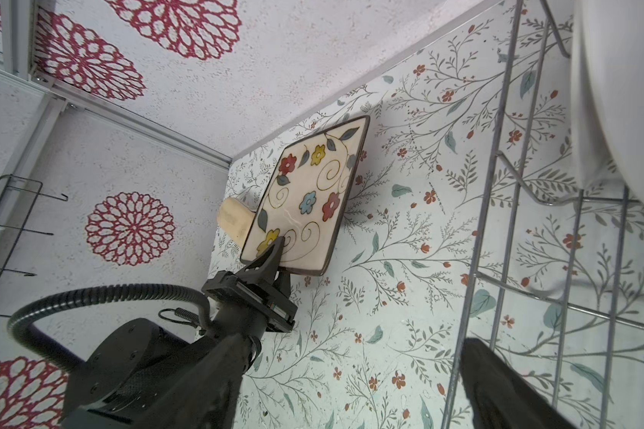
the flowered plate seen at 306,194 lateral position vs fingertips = 66 mm to the left
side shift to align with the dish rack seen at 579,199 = 188 mm to the right
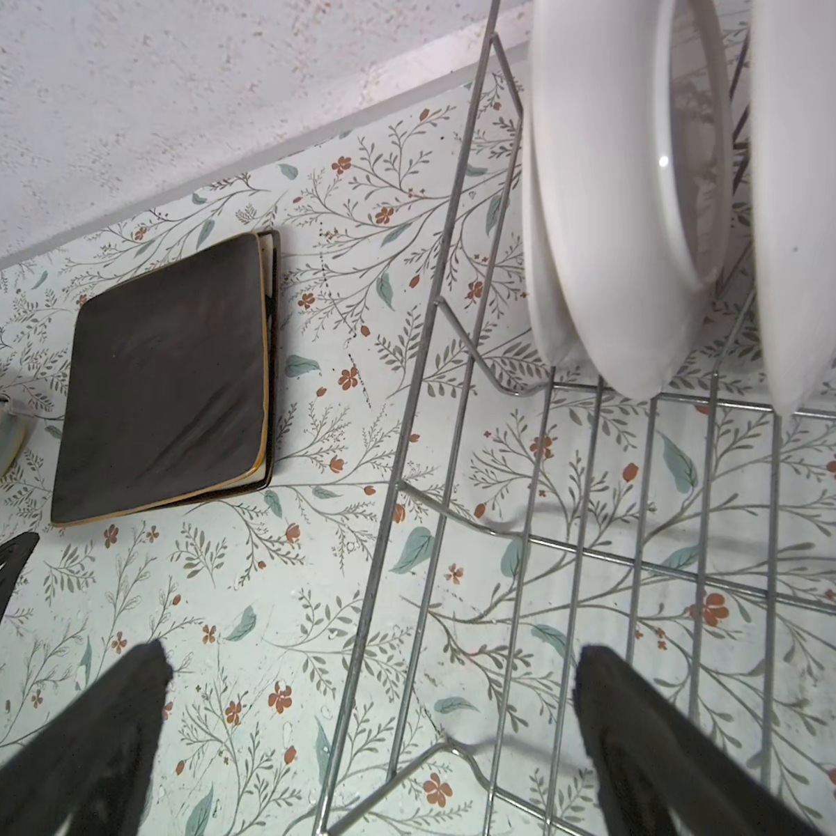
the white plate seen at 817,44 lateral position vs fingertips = 116 mm to the right
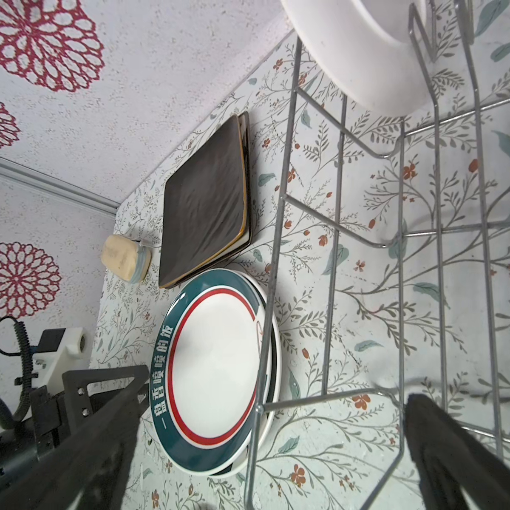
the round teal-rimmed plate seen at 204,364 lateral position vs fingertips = 84 mm to the left
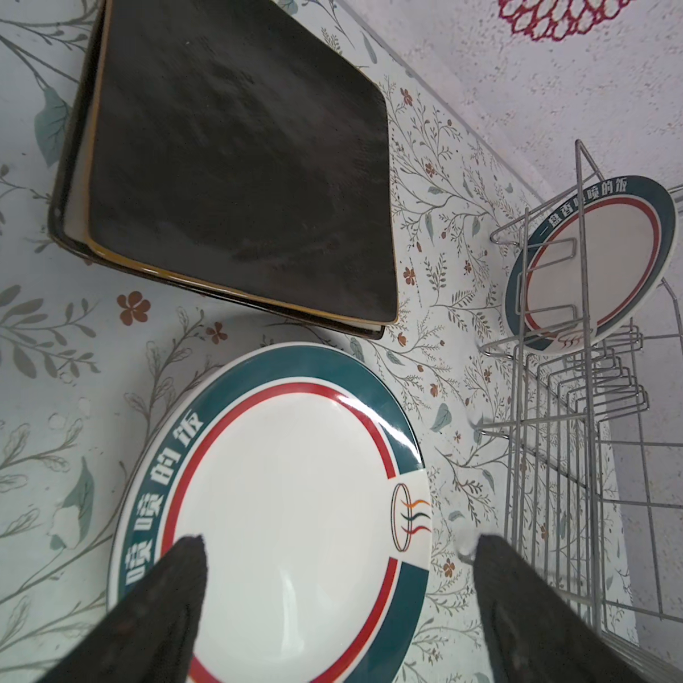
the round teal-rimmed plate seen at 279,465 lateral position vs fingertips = 35 mm to the left
